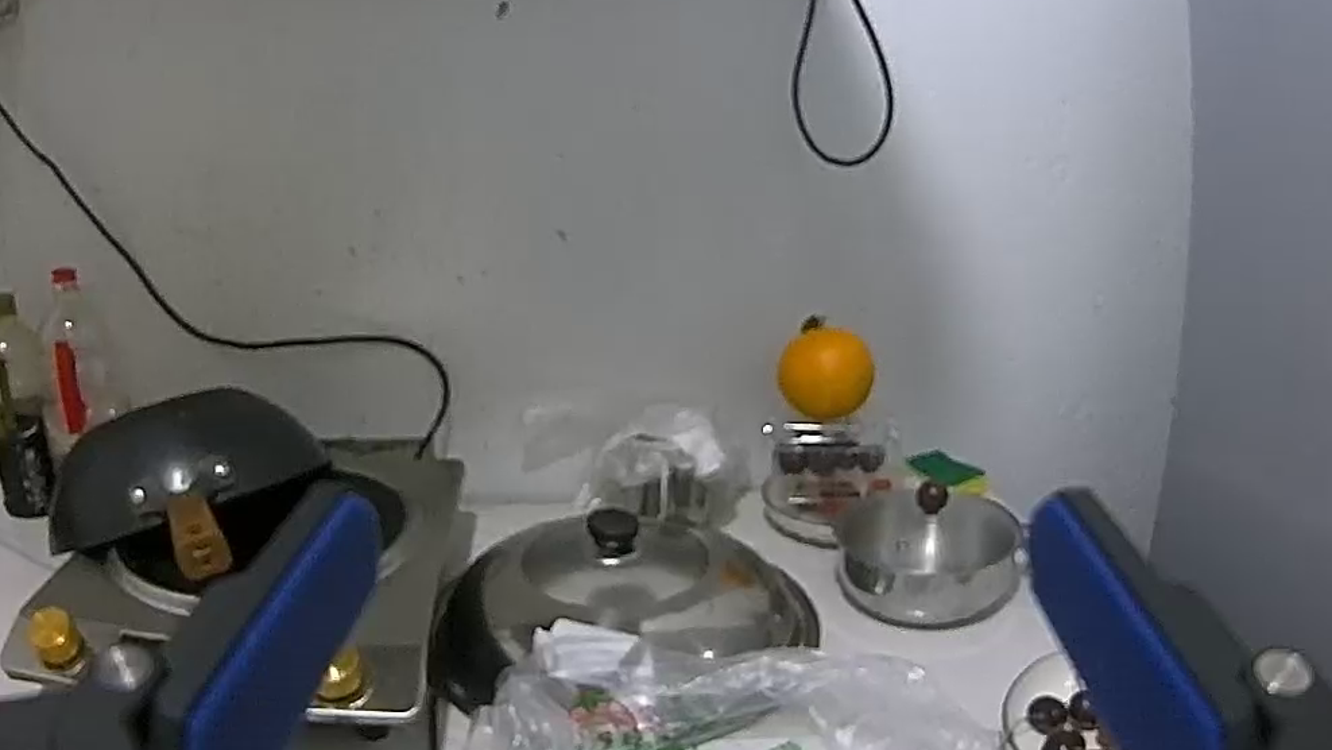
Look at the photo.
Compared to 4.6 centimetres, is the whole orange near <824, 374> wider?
Yes.
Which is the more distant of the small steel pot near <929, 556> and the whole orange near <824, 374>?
The whole orange.
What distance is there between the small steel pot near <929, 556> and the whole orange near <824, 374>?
200 millimetres.
